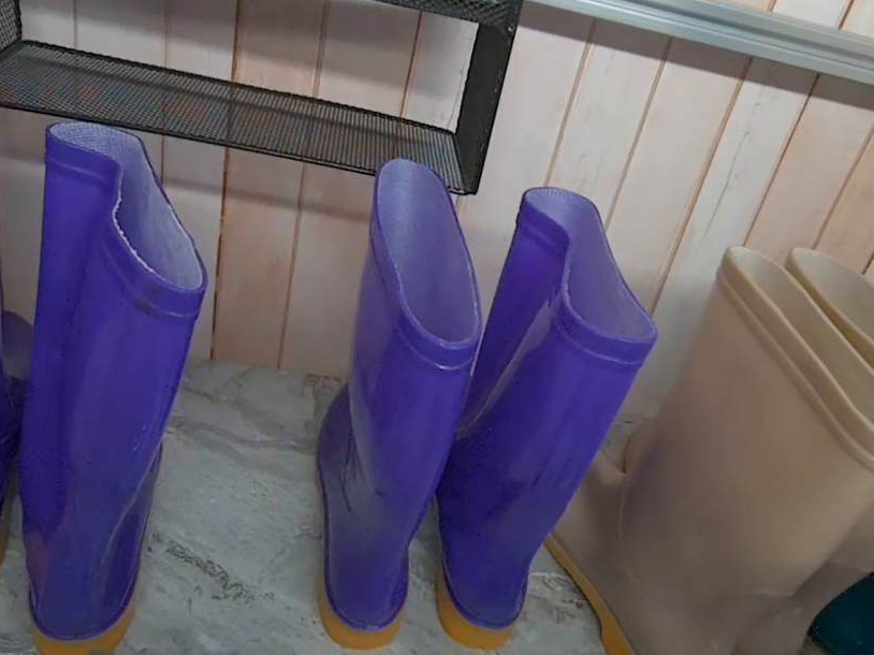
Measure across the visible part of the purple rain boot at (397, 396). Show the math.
Physical span ~ 28.4 cm
Edges: (342, 645), (444, 185)
Span in pixels = sqrt((444 - 342)**2 + (645 - 185)**2) = 471 px
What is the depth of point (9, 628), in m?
0.438
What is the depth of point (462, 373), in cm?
32.7
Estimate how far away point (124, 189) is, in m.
0.351
